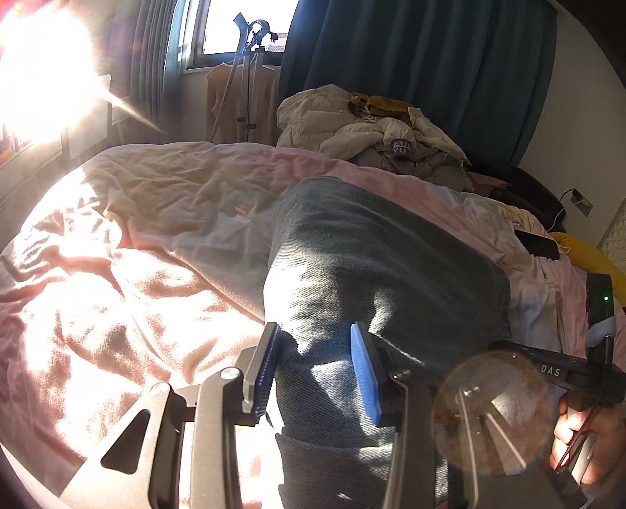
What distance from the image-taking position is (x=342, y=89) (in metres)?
0.991

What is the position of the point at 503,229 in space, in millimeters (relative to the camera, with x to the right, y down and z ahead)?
(447, -87, 425)

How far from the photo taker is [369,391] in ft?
0.243

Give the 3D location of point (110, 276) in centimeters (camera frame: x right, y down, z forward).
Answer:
(-21.5, 1.0, 18.6)

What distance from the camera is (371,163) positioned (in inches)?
32.65

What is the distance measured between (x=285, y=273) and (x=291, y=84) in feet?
4.305

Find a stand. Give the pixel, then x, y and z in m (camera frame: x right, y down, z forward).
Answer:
(250, 78), at (-0.299, -0.903, 0.862)

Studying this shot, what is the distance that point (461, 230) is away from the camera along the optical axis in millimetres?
370

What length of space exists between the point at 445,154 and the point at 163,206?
1016 mm

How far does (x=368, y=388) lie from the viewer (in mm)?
75

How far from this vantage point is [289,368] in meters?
0.107

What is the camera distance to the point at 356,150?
2.662ft

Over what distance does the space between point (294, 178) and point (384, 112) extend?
0.729 metres

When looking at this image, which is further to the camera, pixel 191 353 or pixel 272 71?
pixel 272 71

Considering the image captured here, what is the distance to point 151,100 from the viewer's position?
941 mm

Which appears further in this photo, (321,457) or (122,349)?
(122,349)

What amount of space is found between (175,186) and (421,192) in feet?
1.448

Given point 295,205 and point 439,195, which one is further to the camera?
point 439,195
